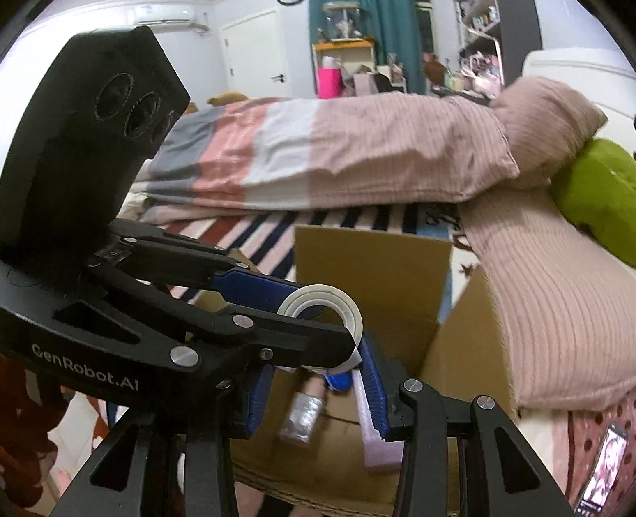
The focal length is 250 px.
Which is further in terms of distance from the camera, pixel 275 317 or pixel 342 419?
pixel 342 419

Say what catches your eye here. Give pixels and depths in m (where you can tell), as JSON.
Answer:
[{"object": "roll", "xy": [321, 310]}, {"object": "box", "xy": [372, 280], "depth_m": 0.204}, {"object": "pale pink strip", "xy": [374, 448], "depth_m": 0.173}]

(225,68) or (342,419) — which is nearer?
(342,419)

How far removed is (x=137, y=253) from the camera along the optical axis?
0.099 metres

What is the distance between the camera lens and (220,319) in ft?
0.231

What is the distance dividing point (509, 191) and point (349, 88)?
2.370m

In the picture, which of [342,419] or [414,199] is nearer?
[342,419]

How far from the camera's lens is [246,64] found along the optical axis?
2.499 meters

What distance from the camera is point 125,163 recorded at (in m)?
0.082

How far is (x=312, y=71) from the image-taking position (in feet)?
7.815

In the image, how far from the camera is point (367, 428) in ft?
0.616

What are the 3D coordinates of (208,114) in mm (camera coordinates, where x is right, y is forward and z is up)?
(-341, 651, 459)

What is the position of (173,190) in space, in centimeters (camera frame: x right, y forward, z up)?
(-40.3, 60.8, 19.5)

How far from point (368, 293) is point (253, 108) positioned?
2.262 ft

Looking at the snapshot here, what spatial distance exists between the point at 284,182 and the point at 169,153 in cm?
42.2

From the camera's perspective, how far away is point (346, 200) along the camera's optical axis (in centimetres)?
51.1

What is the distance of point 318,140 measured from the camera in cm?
51.5

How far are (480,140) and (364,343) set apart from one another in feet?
1.428
